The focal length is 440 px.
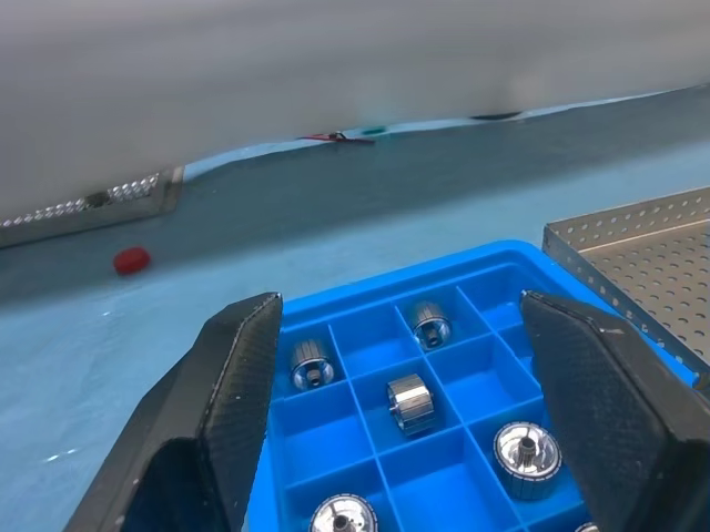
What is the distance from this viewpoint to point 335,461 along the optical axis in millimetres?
261

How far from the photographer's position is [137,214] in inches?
24.07

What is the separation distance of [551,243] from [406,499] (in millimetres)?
262

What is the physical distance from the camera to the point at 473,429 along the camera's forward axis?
247 millimetres

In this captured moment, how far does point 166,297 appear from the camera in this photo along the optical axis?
44.6 centimetres

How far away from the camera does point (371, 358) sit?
329 mm

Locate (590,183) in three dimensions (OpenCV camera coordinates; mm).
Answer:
(277, -100, 524)

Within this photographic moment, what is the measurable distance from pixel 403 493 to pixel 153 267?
0.386m

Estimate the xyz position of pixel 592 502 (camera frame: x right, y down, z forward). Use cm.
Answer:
(4.0, 4.1, 7.5)

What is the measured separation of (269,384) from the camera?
93 millimetres

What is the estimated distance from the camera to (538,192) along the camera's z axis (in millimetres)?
520

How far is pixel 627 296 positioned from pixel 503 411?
0.144 meters

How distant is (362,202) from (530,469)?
0.390 metres

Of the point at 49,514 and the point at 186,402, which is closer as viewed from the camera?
the point at 186,402

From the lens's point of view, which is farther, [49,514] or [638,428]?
[49,514]

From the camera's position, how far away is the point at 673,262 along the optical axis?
394mm

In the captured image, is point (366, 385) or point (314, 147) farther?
point (314, 147)

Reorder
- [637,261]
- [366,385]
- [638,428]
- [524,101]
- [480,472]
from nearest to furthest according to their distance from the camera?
[638,428]
[480,472]
[366,385]
[637,261]
[524,101]

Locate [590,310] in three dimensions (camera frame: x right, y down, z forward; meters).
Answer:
(0.045, 0.009, 0.085)

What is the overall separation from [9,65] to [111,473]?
651mm

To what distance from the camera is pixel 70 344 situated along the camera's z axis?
0.404m

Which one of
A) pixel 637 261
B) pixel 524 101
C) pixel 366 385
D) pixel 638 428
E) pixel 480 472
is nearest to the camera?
pixel 638 428

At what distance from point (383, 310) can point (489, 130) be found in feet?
1.639
